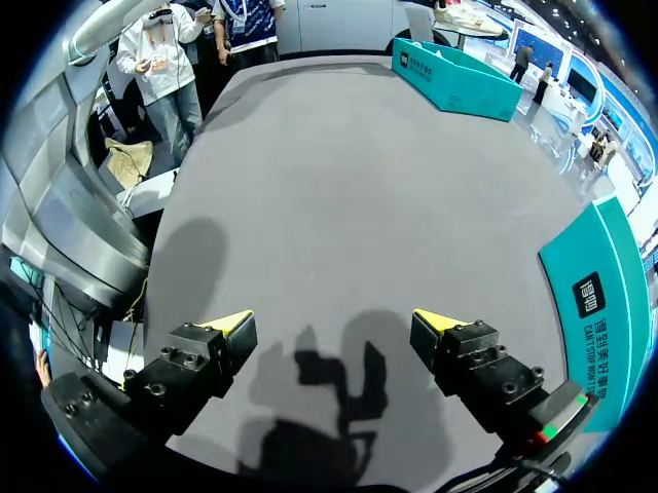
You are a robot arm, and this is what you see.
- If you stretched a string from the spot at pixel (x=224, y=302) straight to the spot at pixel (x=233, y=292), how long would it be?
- About 0.017 metres.
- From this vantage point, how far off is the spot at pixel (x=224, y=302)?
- About 0.226 metres.
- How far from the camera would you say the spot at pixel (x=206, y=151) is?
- About 0.378 metres.
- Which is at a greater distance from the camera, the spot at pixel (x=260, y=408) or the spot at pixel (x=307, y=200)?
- The spot at pixel (x=307, y=200).
